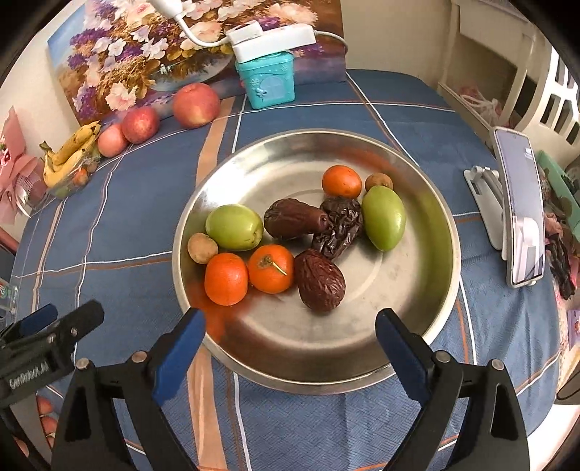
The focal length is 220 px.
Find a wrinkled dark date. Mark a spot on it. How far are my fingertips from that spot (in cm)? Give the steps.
Where the fingertips would meet: pixel (291, 310), depth ≈ 12.9 cm
Wrinkled dark date: pixel (321, 282), depth ≈ 14.1 cm
Forward = object depth - fingertip depth = 14.1 - 12.9 = 1.2 cm
Right of the fingertips ≈ 1.9 cm
Down from the fingertips ≈ -1.5 cm
Total distance = sqrt(forward^2 + right^2 + down^2) = sqrt(1.2^2 + 1.9^2 + (-1.5)^2) = 2.7 cm
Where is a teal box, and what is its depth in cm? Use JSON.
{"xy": [266, 77], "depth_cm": 24.5}
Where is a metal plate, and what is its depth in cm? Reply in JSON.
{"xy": [270, 339], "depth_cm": 15.7}
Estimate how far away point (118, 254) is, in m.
0.21
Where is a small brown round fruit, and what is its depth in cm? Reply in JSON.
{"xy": [202, 247], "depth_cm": 16.5}
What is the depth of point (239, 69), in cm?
22.9
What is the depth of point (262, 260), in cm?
15.4
